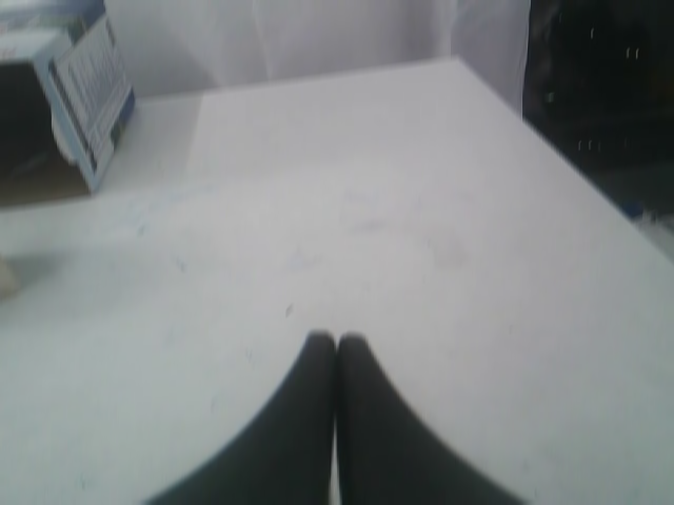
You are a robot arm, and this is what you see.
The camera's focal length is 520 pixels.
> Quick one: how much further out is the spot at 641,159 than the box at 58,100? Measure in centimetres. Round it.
83
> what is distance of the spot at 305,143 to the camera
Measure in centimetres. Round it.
54
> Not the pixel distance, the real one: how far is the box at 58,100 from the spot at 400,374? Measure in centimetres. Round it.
36
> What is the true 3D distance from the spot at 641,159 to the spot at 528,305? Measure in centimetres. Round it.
115
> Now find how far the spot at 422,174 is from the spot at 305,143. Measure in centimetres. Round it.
14
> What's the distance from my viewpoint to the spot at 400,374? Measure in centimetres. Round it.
29
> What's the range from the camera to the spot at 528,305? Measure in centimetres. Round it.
33
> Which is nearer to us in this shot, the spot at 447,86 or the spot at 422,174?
spot at 422,174
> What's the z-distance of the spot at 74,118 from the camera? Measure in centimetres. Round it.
47
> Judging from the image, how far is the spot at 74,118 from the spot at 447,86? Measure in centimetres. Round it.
40
